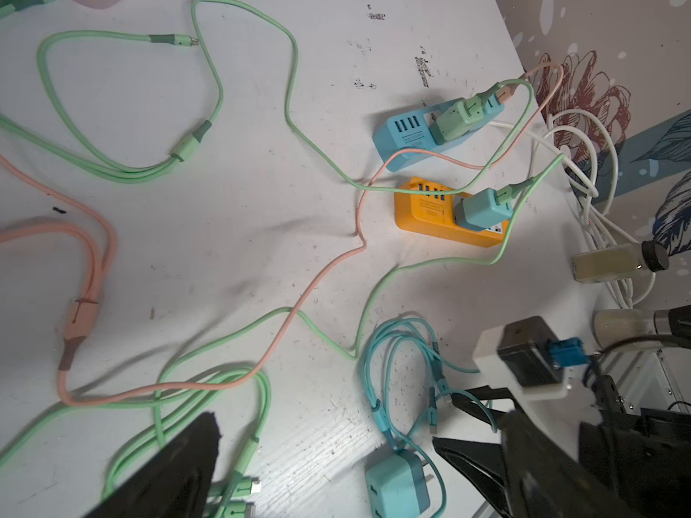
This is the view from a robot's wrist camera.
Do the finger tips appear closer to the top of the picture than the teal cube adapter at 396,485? yes
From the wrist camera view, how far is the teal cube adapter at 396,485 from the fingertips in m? about 0.200 m
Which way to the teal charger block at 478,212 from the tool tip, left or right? right
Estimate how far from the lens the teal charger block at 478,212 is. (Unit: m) about 0.315 m
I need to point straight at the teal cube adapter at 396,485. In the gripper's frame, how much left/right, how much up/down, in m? 0.032 m to the right, 0.181 m down
